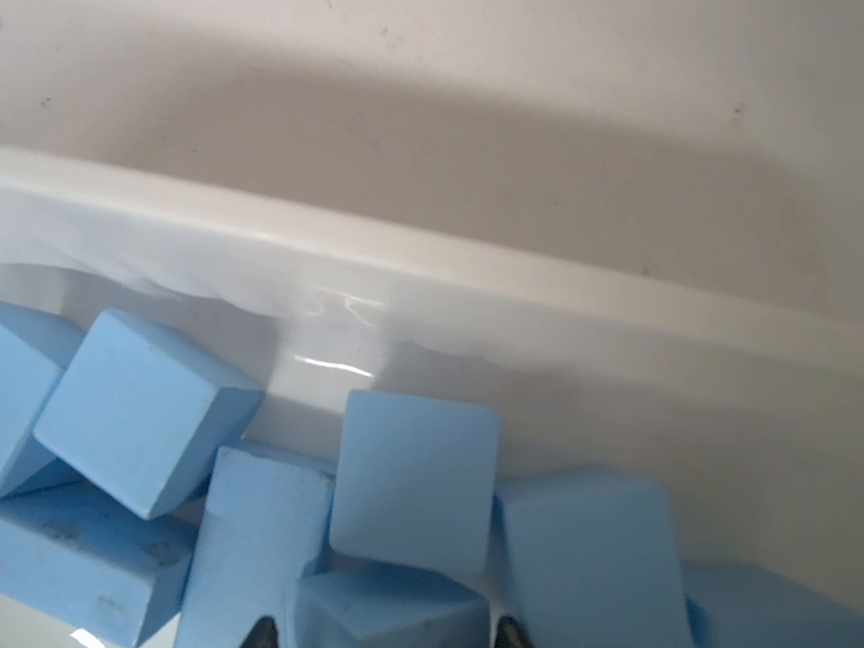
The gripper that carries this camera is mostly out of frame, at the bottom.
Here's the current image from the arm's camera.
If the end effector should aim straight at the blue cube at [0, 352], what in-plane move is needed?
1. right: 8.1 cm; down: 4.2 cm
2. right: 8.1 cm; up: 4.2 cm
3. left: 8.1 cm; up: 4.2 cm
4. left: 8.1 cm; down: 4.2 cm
3
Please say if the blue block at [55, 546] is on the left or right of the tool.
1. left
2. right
1
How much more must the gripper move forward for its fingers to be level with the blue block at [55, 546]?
1.1 cm
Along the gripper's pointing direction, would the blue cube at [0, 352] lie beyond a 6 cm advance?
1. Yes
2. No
2
